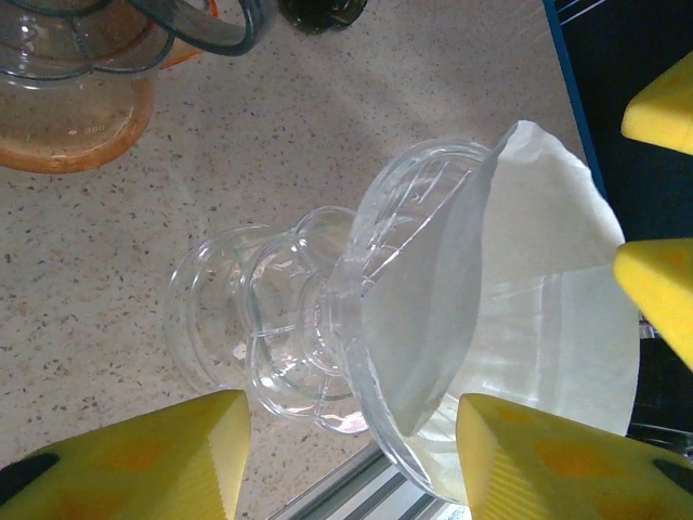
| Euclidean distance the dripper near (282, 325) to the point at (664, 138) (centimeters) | 21.9 |
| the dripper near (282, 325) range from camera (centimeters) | 27.6 |
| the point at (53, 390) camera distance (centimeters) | 20.0 |
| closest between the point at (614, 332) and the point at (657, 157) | point at (614, 332) |
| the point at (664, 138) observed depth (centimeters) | 14.9 |
